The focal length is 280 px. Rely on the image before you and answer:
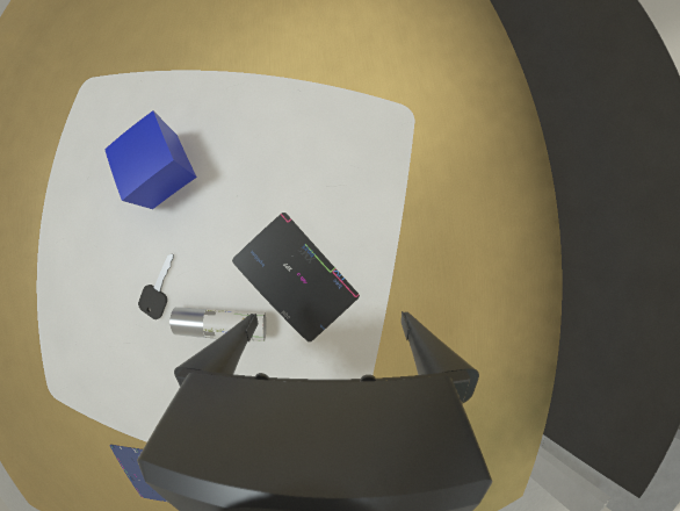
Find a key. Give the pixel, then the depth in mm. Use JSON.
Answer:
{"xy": [156, 294], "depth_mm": 181}

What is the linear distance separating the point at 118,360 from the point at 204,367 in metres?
0.176

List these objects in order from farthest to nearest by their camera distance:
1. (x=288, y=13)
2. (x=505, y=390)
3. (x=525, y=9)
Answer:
(x=525, y=9), (x=505, y=390), (x=288, y=13)

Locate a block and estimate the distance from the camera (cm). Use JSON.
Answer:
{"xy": [149, 163], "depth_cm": 14.0}

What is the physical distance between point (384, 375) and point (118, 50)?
419 millimetres

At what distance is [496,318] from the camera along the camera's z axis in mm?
231

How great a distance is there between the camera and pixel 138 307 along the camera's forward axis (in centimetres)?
18.1

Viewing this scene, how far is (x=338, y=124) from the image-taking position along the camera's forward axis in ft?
0.666

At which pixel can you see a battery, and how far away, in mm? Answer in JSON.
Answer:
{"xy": [212, 322], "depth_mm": 173}

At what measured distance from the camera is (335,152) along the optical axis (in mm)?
203

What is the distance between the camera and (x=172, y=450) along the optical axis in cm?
4.7

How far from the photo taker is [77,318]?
0.169 meters

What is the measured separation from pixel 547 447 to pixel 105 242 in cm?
218.6

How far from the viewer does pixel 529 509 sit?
48.20 inches

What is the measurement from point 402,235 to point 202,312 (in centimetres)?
16.1

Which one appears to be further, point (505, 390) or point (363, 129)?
point (505, 390)

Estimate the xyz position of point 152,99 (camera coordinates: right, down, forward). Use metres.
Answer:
(-0.166, -0.137, 0.177)

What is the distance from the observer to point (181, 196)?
0.610 feet

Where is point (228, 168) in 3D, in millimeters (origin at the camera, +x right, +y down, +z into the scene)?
(-85, -65, 191)

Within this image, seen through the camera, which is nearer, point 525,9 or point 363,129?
point 363,129

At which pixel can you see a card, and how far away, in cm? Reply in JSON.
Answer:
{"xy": [295, 278], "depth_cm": 20.0}
